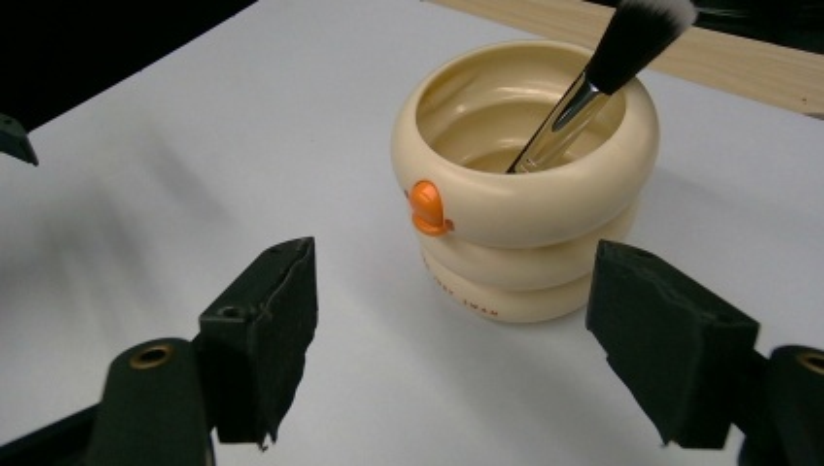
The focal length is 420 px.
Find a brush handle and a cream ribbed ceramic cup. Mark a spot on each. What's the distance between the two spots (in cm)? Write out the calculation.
Brush handle: pixel (582, 101), depth ≈ 15.7 cm
Cream ribbed ceramic cup: pixel (510, 228), depth ≈ 14.5 cm
Gap in the image plane ≈ 5.6 cm
Depth gap = 15.7 - 14.5 = 1.2 cm
Straight-line distance = √(gap in the image plane² + depth gap²) = √(5.6² + 1.2²) = 5.7 cm
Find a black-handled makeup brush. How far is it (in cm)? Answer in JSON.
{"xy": [650, 22], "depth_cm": 13.2}
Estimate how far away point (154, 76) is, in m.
0.457
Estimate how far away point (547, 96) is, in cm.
20.1
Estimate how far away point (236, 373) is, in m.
0.067
